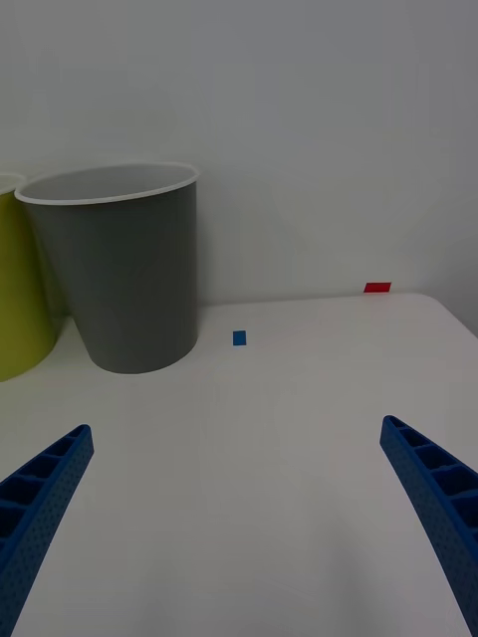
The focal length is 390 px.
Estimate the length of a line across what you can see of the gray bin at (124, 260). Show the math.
Actual size ~ 27.5 cm
Opposite edges: (106, 167), (112, 370)
Size in pixels = sqrt((112 - 106)**2 + (370 - 167)**2) = 203 px
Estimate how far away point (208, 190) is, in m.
0.560
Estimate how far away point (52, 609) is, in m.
0.275
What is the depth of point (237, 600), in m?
0.276
